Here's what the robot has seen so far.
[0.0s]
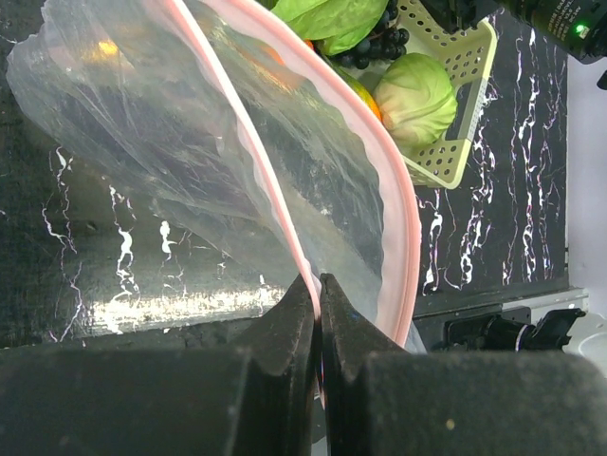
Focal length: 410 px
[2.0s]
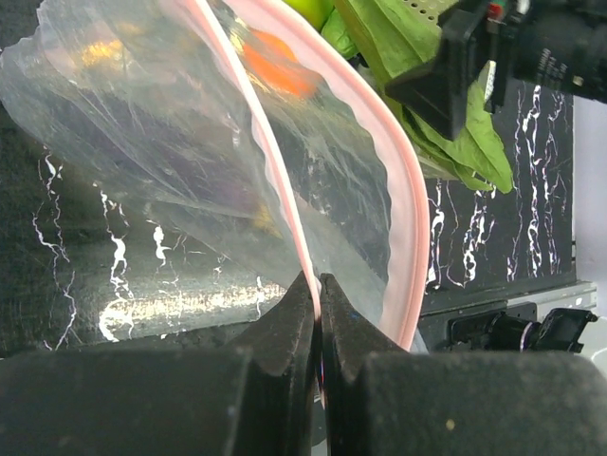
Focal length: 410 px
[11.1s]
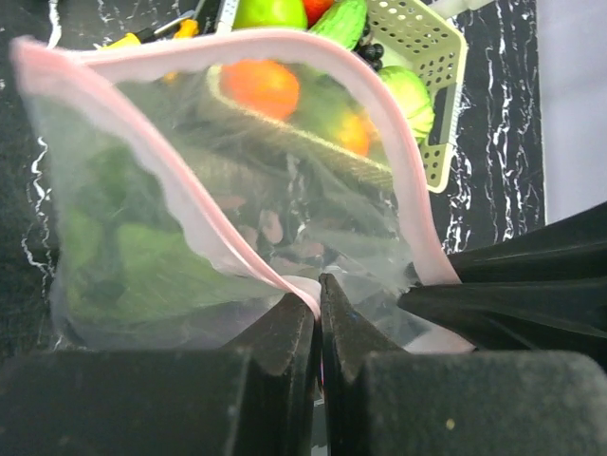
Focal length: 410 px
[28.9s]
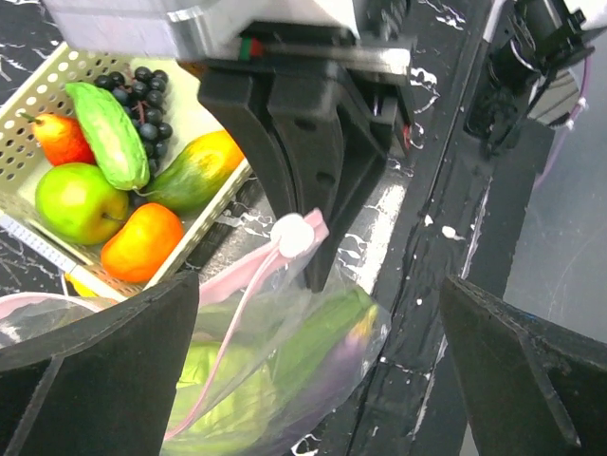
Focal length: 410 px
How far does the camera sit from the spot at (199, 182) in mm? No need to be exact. 418 millimeters.
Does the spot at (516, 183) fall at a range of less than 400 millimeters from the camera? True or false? False.
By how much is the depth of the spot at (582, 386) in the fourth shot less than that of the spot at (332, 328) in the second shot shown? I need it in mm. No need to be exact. 27 millimeters.
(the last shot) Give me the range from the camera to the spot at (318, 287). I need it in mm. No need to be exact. 212 millimeters.
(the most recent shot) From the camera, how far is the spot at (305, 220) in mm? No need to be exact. 170 millimeters.
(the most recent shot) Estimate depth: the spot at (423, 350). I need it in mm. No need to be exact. 461 millimeters.
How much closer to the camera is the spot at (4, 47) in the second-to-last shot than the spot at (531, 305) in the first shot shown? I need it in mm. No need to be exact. 329 millimeters.
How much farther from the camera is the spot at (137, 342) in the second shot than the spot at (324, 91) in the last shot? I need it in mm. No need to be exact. 243 millimeters.
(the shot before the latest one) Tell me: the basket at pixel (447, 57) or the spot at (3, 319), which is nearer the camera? The spot at (3, 319).
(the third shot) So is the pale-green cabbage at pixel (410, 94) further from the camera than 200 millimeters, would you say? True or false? True.
